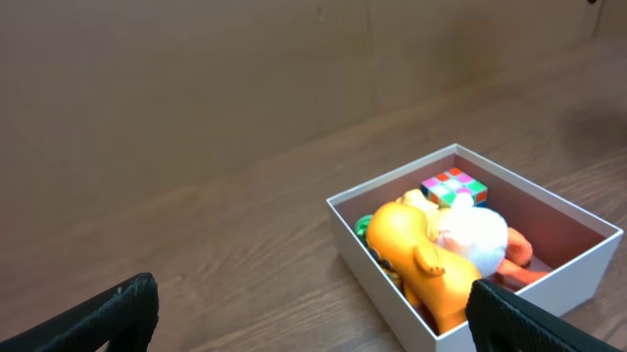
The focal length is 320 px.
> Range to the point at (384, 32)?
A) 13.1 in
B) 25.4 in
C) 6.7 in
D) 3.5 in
B
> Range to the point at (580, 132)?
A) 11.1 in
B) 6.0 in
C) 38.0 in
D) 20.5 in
D
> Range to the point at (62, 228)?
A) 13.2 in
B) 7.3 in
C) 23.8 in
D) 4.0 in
C
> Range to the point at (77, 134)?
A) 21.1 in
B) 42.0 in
A
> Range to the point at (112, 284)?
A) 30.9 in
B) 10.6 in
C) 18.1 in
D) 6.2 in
C
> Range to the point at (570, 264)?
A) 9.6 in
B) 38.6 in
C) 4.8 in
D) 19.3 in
A
